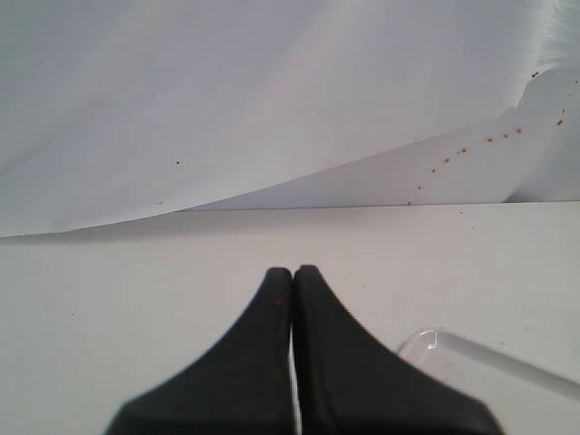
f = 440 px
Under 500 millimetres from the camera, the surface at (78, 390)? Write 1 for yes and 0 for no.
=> 1
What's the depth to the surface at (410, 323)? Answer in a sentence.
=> In this image, the depth of the surface at (410, 323) is roughly 450 millimetres.
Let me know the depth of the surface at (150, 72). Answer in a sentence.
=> In this image, the depth of the surface at (150, 72) is roughly 548 millimetres.
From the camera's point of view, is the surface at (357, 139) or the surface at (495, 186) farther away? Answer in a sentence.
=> Of the two, the surface at (495, 186) and the surface at (357, 139), the farther is the surface at (495, 186).
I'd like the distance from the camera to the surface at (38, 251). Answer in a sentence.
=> The surface at (38, 251) sits 590 millimetres from the camera.
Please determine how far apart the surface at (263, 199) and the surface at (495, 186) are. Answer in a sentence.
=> The surface at (263, 199) and the surface at (495, 186) sit about 366 millimetres from each other.
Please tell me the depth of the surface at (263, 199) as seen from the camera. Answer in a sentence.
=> The estimated depth of the surface at (263, 199) from the camera is 699 millimetres.
